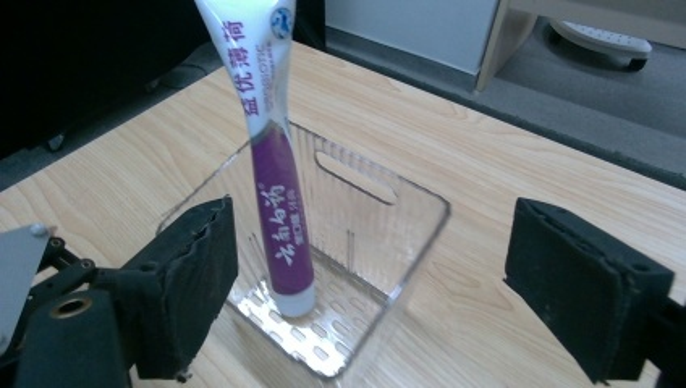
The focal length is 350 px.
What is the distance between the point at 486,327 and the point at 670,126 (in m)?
1.45

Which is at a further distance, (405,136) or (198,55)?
(198,55)

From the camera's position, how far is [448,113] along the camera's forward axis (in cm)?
37.8

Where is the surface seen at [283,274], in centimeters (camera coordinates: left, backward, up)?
(3.4, -20.7, -4.7)

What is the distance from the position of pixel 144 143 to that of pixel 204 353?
0.24 m

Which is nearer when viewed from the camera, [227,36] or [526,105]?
[227,36]

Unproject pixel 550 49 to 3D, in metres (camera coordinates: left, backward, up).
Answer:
(-0.931, -1.558, 0.646)

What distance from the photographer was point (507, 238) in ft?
0.91

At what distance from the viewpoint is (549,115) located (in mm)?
1267

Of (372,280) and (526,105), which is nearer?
(372,280)

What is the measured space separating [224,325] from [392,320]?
127 mm

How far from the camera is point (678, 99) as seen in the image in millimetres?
1298

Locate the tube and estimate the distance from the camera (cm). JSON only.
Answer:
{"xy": [275, 201], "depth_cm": 18.0}

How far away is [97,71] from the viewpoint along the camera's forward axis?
125.5 centimetres

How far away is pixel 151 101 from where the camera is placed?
1456 mm

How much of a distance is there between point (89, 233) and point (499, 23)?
1.31 metres

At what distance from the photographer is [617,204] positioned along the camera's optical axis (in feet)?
0.97

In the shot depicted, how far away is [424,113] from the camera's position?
1.246ft
